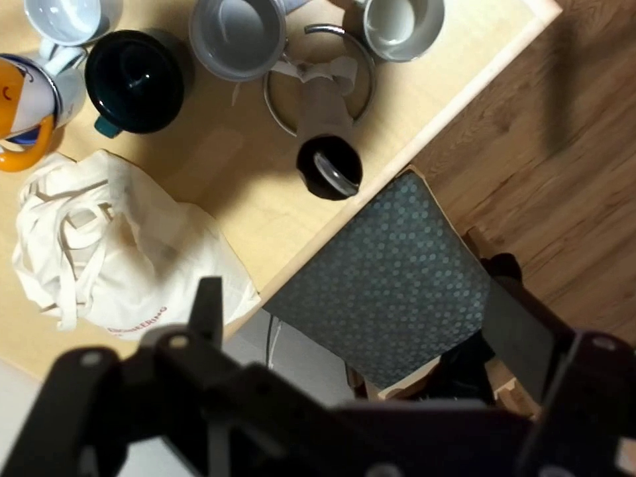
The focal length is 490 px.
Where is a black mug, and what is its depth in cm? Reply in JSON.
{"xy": [134, 82], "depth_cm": 53.5}
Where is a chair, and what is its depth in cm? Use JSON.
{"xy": [389, 285], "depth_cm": 103.4}
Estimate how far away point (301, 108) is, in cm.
53.8
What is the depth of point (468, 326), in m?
1.071
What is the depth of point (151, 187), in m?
0.598
